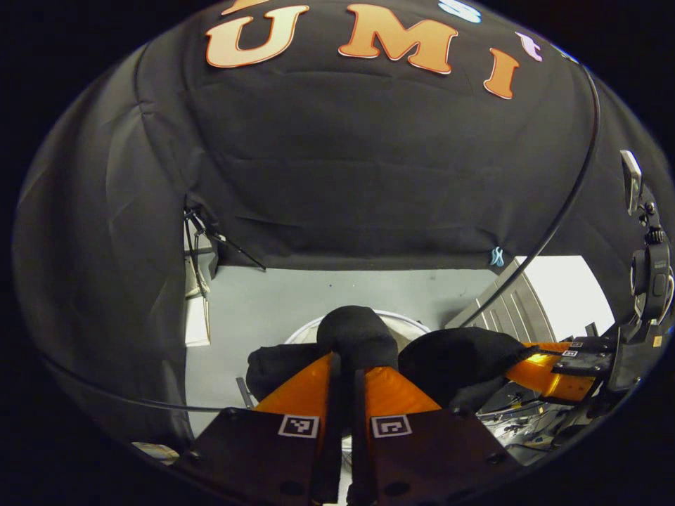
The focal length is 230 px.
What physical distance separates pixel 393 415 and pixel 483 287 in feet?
4.299

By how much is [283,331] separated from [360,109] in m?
0.966

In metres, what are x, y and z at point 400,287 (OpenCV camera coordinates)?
(0.314, 0.197, 1.079)

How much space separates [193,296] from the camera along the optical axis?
896 mm

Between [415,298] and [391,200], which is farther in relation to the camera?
[415,298]

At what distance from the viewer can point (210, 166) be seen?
0.674 m

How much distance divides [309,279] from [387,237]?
1.447 feet

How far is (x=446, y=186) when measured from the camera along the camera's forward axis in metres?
0.760

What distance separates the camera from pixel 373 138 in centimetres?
63.6

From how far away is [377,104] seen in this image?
1.762 ft

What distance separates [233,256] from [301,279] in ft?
1.239

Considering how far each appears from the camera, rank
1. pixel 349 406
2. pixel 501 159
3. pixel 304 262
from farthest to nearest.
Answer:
1. pixel 304 262
2. pixel 501 159
3. pixel 349 406

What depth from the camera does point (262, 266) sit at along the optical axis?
3.593 ft

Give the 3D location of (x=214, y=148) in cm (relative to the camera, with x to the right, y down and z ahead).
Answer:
(-43.3, -41.2, 61.9)

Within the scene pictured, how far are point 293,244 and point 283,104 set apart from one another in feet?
2.283

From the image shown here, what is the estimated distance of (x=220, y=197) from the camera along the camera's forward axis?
78.7cm

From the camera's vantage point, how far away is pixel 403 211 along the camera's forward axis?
2.916 ft

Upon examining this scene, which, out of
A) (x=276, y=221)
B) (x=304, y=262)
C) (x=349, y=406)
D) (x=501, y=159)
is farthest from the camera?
(x=304, y=262)

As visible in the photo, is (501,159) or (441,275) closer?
(501,159)

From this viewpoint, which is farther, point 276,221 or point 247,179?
point 276,221

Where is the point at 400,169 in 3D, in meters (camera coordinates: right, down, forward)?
(0.221, -0.339, 0.730)

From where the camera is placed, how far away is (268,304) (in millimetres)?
960

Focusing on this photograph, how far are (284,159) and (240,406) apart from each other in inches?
40.21
